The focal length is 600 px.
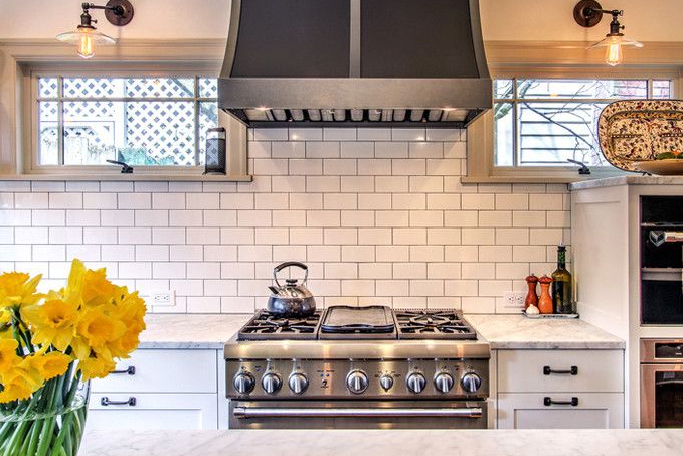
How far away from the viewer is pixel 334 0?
2438mm

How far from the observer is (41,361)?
0.88 metres

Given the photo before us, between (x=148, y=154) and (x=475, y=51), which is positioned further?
(x=148, y=154)

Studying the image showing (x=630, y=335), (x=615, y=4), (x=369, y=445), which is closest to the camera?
(x=369, y=445)

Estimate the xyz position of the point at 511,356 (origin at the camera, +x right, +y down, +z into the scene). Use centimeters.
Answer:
(67, 50, 237)

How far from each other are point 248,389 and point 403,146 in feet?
4.38

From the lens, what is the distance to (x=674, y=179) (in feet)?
7.39

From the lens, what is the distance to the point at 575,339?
2.36m

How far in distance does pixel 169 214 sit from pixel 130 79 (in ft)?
2.38

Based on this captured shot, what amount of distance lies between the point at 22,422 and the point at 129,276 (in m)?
2.05

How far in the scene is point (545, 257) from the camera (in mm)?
2916

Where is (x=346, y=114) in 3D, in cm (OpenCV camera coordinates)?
(2, -50, 259)

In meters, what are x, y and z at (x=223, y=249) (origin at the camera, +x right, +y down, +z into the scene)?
(-0.57, 0.10, 2.94)

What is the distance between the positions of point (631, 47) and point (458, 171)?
1033 millimetres

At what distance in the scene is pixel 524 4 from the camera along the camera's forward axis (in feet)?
9.34

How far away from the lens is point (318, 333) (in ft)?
7.83

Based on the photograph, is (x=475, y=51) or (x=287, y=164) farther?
(x=287, y=164)

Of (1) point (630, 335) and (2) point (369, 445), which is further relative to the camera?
(1) point (630, 335)

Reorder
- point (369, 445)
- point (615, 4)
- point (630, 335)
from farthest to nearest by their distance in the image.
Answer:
point (615, 4) → point (630, 335) → point (369, 445)

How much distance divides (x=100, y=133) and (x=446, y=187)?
1754 millimetres

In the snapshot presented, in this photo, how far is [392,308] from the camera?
9.62ft

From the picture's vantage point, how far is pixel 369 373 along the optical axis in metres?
2.31

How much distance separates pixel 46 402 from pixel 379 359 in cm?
148
